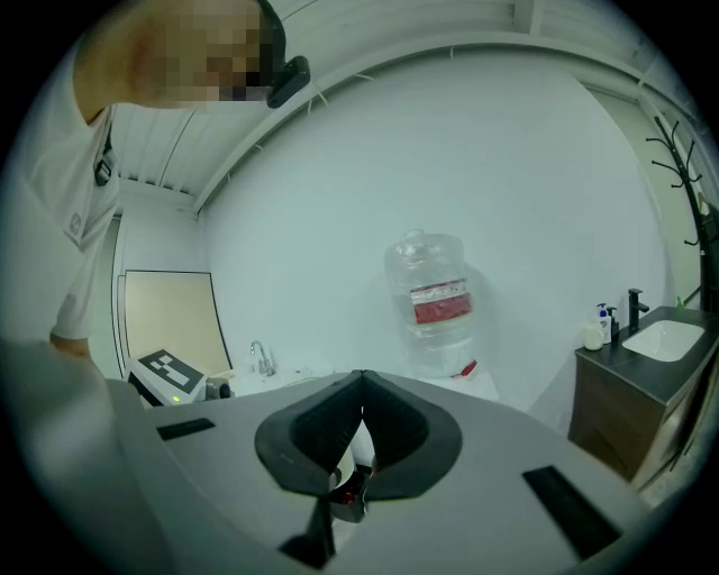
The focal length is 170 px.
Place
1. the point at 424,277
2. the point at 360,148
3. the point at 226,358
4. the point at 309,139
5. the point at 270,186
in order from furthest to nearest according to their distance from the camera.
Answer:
the point at 226,358, the point at 270,186, the point at 309,139, the point at 360,148, the point at 424,277

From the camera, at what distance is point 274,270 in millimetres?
1020

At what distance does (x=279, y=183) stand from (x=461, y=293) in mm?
1292

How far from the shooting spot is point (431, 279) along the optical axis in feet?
1.430

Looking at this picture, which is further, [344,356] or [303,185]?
[303,185]

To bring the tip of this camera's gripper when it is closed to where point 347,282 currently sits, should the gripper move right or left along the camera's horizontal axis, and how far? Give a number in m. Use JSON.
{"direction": "left", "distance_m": 0.057}

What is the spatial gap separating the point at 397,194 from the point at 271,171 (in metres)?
1.057

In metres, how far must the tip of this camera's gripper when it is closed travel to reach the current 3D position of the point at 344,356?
0.772

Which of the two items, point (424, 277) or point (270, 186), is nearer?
point (424, 277)

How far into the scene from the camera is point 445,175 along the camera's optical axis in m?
0.618

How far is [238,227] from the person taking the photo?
124.2 centimetres

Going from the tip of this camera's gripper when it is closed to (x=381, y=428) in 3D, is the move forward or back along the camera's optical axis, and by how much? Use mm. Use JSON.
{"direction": "back", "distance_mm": 23}

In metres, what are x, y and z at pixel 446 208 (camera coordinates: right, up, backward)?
(0.353, 0.322, -0.624)

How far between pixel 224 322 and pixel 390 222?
5.579ft

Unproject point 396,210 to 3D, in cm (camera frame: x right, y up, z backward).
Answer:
(15.5, 33.6, -71.1)

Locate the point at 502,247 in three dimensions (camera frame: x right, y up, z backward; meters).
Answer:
(0.544, 0.148, -0.535)

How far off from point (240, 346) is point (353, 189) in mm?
1470

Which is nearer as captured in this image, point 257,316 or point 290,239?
point 290,239

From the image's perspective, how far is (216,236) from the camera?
4.756 feet

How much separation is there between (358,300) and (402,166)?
0.669 metres

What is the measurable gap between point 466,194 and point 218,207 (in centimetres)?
227.7

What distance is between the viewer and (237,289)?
122.4cm

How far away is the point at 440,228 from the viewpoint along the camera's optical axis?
63.5cm

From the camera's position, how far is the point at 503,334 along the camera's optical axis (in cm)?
52.8

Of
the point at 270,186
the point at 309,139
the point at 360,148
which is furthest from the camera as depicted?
the point at 270,186

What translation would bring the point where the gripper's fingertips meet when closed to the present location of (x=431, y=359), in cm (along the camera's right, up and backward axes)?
(20.7, -15.5, -33.1)

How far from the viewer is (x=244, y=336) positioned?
3.915 ft
